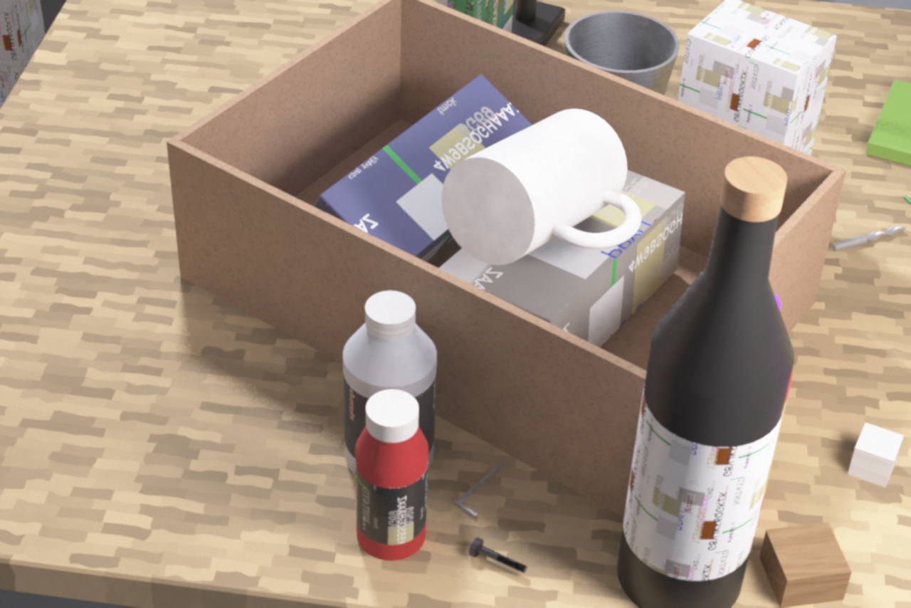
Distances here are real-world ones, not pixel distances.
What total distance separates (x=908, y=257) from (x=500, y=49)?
0.344 meters

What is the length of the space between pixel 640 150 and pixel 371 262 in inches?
10.27

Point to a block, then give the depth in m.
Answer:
[875, 455], 1.033 m

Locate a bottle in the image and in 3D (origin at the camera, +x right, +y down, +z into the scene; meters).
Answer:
[391, 478], at (-0.037, 0.100, 0.939)

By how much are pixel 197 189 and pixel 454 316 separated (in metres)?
0.216

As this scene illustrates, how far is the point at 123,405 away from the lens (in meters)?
1.079

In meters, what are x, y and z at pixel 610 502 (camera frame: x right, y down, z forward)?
(0.097, 0.125, 1.021)

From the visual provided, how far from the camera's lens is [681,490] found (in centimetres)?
88.7

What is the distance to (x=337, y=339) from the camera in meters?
1.103

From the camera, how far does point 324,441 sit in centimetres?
106.0

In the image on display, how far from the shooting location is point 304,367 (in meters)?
1.112

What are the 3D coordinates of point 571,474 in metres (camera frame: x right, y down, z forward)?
(0.073, 0.108, 1.029)

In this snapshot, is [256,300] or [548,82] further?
[548,82]

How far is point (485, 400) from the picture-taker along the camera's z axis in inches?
41.00

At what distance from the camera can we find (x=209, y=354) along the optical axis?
1119mm

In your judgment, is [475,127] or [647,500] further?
[475,127]

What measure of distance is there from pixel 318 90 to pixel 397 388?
0.325 m

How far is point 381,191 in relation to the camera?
1.126 m

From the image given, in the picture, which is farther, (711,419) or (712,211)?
(712,211)
